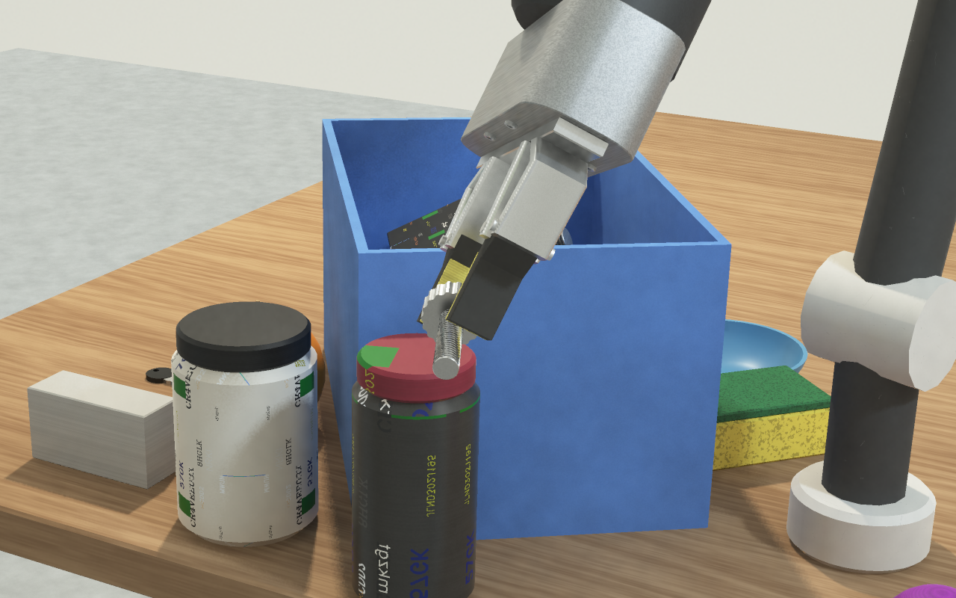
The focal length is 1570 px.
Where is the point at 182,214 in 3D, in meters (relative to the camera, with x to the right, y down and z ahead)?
(-0.867, -0.247, 4.604)

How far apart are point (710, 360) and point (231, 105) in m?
5.256

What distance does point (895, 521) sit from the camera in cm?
84.0

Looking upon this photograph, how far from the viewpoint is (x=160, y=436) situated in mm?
926

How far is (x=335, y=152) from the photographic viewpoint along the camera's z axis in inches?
39.39

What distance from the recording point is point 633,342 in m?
0.850

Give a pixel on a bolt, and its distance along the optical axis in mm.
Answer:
(444, 330), 587 mm

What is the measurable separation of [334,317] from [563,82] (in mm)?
501

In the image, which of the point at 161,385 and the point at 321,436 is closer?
the point at 321,436

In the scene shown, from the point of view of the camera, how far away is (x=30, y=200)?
4.700m

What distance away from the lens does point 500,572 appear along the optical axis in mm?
843

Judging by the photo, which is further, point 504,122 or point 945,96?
point 945,96

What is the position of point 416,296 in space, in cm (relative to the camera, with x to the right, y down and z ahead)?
(-3.2, -0.1, 82.2)

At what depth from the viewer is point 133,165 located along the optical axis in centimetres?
510.6

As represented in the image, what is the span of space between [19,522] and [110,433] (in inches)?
2.85

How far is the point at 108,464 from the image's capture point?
3.056ft

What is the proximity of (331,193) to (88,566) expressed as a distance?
11.04 inches

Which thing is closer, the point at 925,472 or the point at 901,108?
the point at 901,108
